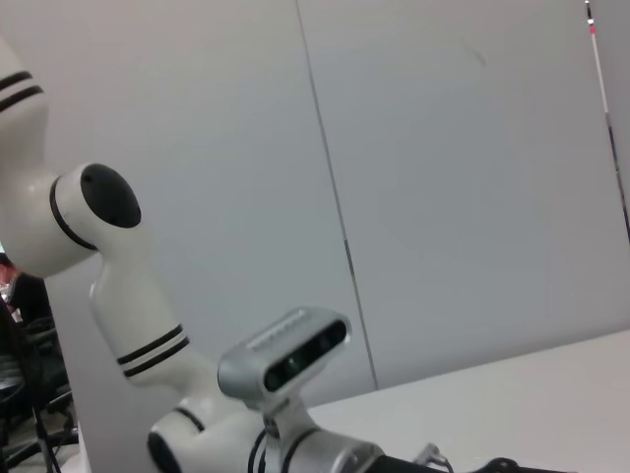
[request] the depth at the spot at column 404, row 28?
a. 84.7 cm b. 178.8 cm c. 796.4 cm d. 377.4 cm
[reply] a. 84.7 cm
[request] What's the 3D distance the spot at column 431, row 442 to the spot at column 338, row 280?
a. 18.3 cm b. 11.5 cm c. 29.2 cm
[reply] c. 29.2 cm
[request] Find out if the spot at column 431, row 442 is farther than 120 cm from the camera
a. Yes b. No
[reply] b. No
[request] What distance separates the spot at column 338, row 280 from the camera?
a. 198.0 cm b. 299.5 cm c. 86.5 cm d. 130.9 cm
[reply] c. 86.5 cm
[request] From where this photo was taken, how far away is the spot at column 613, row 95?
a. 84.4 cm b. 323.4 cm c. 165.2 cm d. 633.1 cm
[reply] a. 84.4 cm
